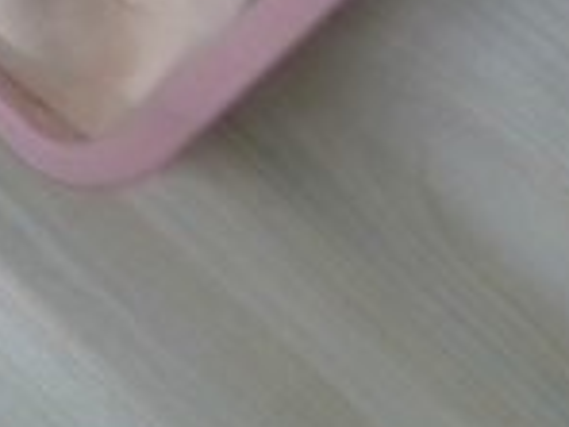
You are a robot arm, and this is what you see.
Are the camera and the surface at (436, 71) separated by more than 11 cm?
yes
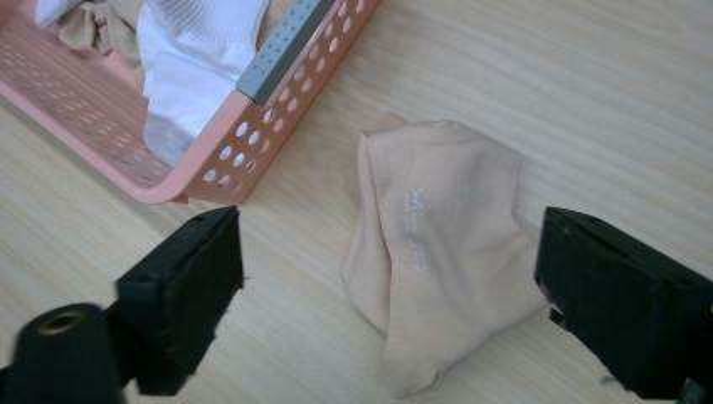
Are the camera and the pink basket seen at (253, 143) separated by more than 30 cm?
no
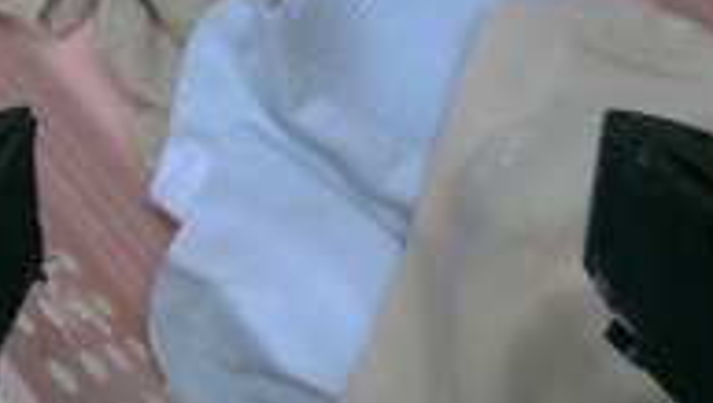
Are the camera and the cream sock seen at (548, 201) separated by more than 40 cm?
no
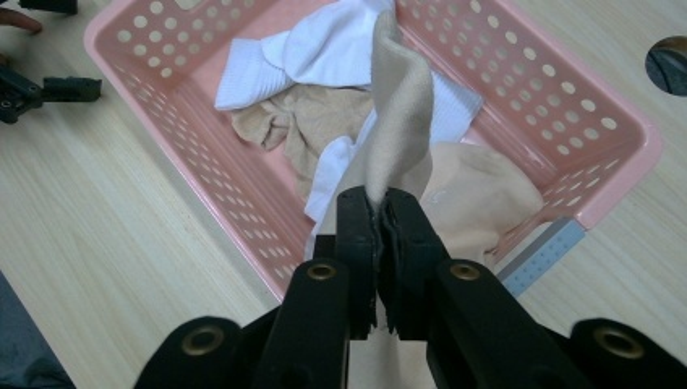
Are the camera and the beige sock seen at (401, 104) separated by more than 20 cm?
no
